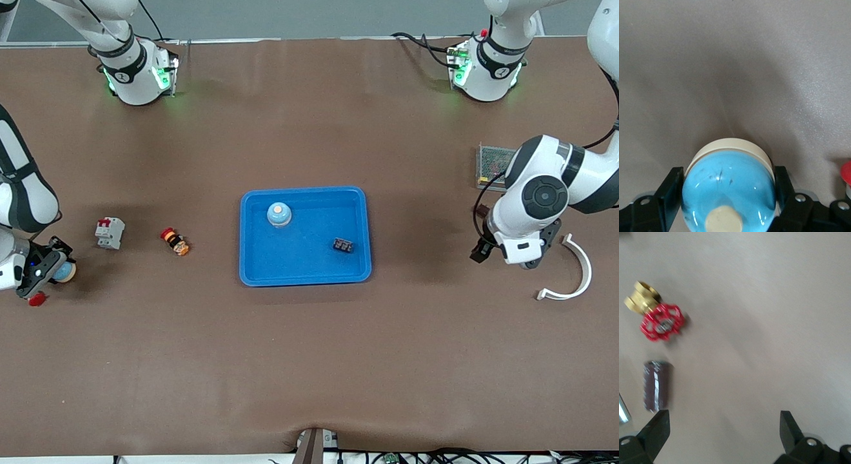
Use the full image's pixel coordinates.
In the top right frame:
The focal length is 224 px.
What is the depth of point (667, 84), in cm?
15.5
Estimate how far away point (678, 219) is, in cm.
16.5
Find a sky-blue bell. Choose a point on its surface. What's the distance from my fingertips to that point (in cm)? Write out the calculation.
Where the fingertips would meet: pixel (728, 175), depth: about 16.4 cm
Sky-blue bell: pixel (728, 186), depth: about 12.0 cm
Forward = object depth - fingertip depth = 12.0 - 16.4 = -4.4 cm
Right of the fingertips: about 0.3 cm
Down from the fingertips: about -1.0 cm
Distance = sqrt(forward^2 + right^2 + down^2) = sqrt((-4.4)^2 + 0.3^2 + (-1.0)^2) = 4.5 cm
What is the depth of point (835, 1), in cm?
14.3
